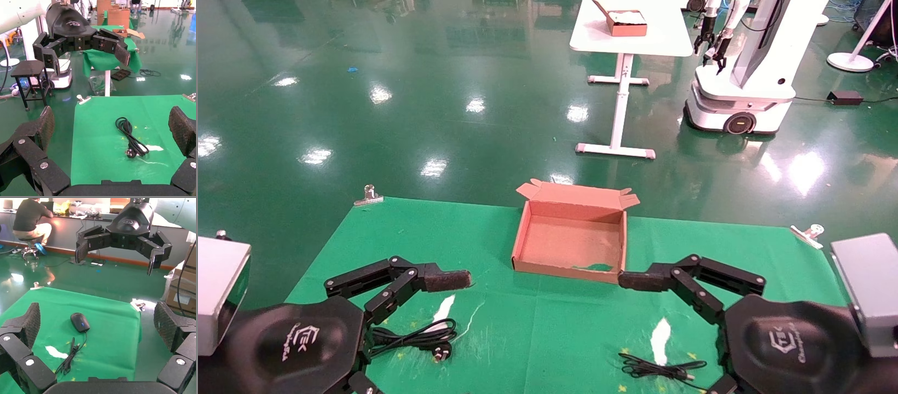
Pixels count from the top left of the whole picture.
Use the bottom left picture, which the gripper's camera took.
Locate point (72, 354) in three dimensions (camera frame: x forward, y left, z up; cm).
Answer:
(59.7, 8.7, -19.9)

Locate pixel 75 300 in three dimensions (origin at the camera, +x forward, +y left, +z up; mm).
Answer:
(873, 113, -25)

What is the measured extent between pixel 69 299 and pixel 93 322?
0.636 feet

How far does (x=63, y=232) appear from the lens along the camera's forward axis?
3663mm

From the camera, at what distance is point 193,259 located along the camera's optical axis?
6.269 feet

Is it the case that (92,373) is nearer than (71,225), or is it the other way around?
(92,373)

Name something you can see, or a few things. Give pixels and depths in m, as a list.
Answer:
- mouse (79, 322): 0.721 m

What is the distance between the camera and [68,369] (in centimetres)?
55.4

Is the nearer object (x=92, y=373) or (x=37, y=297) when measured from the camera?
(x=92, y=373)

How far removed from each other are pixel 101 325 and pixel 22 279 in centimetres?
238.7

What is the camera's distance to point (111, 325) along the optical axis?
2.466 feet

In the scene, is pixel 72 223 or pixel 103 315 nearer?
pixel 103 315

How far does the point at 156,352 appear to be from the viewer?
4.933 ft

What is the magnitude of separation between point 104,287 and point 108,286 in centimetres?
8.2

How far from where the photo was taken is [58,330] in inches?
27.47

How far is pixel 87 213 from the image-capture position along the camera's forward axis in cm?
337.1

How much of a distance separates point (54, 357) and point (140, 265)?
3.219 meters

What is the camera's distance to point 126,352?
0.639 metres
